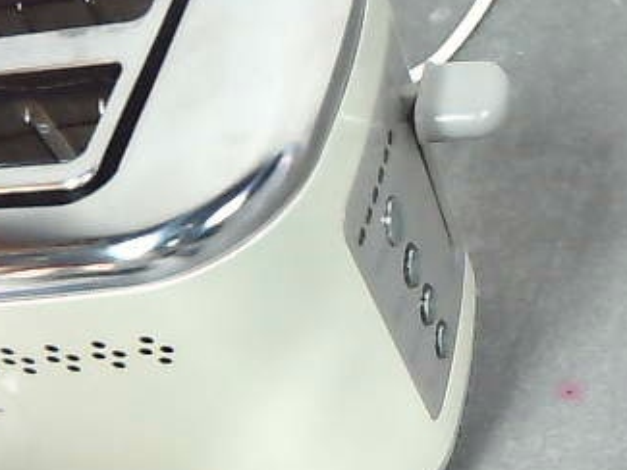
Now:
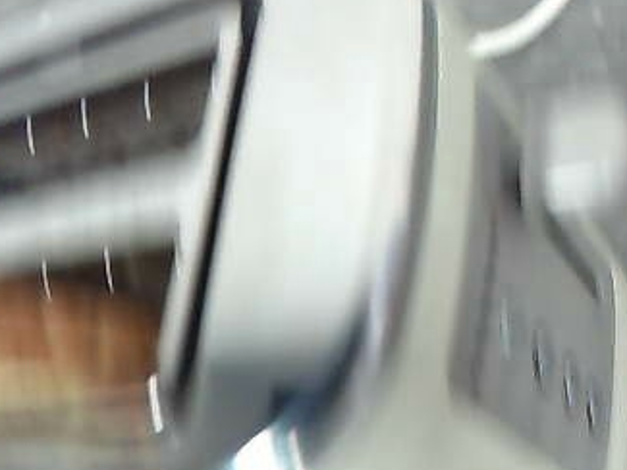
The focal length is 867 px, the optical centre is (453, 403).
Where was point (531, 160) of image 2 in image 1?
[425, 103]
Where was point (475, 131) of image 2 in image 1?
[385, 54]
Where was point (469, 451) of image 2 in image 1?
[343, 308]
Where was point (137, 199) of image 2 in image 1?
[79, 46]
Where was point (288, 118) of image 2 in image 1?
[235, 0]
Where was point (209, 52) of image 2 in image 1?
out of view
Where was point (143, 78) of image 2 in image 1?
out of view
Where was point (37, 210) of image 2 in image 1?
out of view
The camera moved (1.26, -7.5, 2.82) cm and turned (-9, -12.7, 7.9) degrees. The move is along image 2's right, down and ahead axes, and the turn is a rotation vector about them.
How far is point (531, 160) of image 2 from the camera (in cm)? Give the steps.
In image 1: (425, 103)
Lens distortion: small
Without the rotation = (425, 103) rotated by (9, 12.7, -7.9) degrees = (569, -71)
Disparity in y = -71 - 160 = -231 px
Pixels from centre = -71 - 403 = -474 px
Depth = (focal length * move down - pixels from centre * move ahead) / disparity = (867 * (-7.5) - (-474) * 2.82) / (-231) = (-6502.5 - (-1336.68)) / (-231) = -5165.82 / (-231) = 22.4 cm
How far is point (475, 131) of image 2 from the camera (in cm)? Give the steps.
In image 1: (385, 54)
Lens distortion: small
Without the rotation = (385, 54) rotated by (9, 12.7, -7.9) degrees = (519, -116)
Disparity in y = -116 - 131 = -247 px
Pixels from centre = -116 - 403 = -519 px
Depth = (focal length * move down - pixels from centre * move ahead) / disparity = (867 * (-7.5) - (-519) * 2.82) / (-247) = (-6502.5 - (-1463.58)) / (-247) = -5038.92 / (-247) = 20.4 cm
